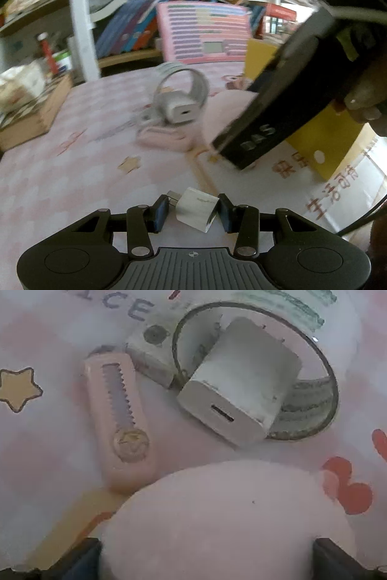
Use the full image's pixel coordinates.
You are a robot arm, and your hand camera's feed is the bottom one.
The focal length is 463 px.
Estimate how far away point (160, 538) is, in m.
0.110
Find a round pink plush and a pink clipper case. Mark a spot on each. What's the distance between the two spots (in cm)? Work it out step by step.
Round pink plush: at (220, 520), depth ≈ 11.2 cm
Pink clipper case: at (121, 422), depth ≈ 20.7 cm
Offset across the image ≈ 5.0 cm
Depth offset = 20.7 − 11.2 = 9.5 cm
Distance = √(offset across the image² + depth offset²) = √(5.0² + 9.5²) = 10.7 cm
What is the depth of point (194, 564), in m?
0.105
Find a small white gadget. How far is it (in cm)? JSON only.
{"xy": [151, 342], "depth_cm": 23.4}
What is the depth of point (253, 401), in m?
0.210
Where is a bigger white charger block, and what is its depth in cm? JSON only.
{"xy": [239, 384], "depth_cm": 21.1}
